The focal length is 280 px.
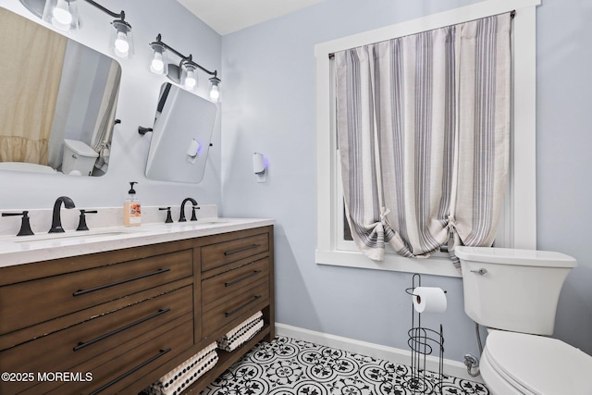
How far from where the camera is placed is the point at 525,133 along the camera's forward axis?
60.3 inches

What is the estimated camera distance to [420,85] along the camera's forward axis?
5.72 ft

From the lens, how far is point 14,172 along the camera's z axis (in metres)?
1.29

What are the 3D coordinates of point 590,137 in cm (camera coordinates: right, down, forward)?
(150, -31, 143)

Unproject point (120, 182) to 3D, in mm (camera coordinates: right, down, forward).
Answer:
(-1083, -91, 1730)

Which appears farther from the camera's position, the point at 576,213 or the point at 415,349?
the point at 415,349

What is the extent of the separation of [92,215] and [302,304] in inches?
59.3

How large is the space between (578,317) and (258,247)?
6.01ft

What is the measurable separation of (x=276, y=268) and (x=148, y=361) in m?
1.17

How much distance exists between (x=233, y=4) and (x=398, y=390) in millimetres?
2800

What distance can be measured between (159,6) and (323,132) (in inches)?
56.7

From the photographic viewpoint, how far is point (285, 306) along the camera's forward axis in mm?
2225

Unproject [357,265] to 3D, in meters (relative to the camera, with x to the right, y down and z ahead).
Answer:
(0.43, 0.47, 1.94)

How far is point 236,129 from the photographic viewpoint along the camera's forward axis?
245 cm

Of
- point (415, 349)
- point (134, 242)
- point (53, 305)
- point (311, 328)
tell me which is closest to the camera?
point (53, 305)

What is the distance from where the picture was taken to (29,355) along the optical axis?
83cm

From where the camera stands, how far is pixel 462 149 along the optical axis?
1.63m

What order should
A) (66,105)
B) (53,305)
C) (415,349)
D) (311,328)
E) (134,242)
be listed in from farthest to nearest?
(311,328) > (415,349) > (66,105) > (134,242) > (53,305)

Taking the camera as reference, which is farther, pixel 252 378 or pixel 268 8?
pixel 268 8

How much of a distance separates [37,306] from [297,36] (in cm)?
221

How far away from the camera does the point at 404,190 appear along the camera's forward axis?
5.78ft

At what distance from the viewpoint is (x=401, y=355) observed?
71.7 inches

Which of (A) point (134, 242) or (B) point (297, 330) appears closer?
(A) point (134, 242)
